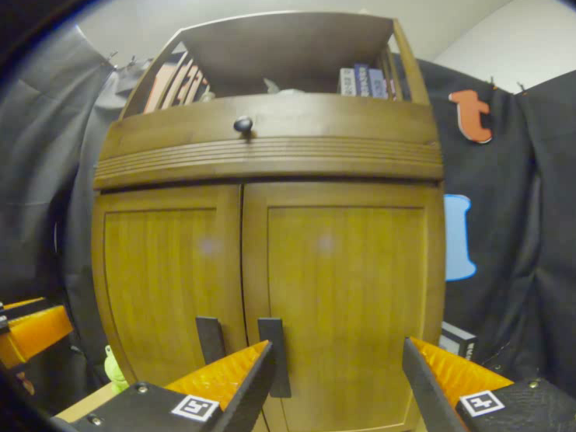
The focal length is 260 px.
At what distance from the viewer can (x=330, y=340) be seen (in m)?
0.293

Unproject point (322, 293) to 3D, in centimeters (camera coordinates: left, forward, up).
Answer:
(-4.2, 30.2, -11.3)

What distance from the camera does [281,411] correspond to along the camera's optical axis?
28.5 cm

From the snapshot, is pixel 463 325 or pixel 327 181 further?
pixel 463 325

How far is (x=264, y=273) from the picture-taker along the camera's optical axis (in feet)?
1.023

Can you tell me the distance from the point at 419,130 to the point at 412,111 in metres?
0.040

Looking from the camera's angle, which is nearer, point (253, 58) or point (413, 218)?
point (413, 218)

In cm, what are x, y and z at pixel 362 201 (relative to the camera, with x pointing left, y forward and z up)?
(-9.6, 31.1, 2.2)

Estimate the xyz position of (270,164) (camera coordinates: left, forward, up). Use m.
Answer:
(0.025, 0.322, 0.077)

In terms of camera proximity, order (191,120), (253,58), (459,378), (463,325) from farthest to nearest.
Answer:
(463,325) > (253,58) > (191,120) > (459,378)

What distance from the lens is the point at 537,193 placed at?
59.2 cm

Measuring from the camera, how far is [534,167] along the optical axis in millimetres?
621

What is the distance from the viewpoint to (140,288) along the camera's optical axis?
334 millimetres

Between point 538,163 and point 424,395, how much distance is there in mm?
1085

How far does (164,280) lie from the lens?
1.084 ft

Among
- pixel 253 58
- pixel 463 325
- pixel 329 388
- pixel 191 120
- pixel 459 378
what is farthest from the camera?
pixel 463 325

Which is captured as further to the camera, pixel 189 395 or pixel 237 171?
pixel 237 171

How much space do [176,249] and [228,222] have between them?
0.093 meters

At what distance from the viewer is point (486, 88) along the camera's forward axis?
810mm

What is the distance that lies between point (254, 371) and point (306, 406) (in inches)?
11.74

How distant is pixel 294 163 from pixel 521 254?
95.3cm

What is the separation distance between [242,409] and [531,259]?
41.15 inches

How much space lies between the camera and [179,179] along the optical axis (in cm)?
33.6
